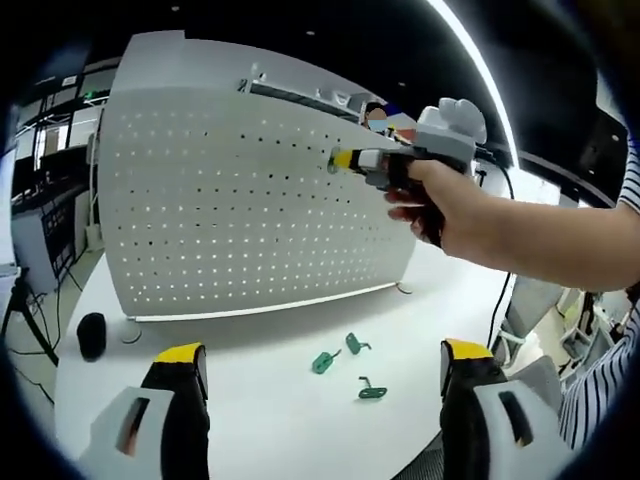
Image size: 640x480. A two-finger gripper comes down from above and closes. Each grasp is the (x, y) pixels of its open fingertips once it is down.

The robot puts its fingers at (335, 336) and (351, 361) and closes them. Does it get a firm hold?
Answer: No

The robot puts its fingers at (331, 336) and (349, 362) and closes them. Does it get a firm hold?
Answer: No

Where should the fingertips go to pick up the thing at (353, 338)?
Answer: [[343, 334], [361, 358]]

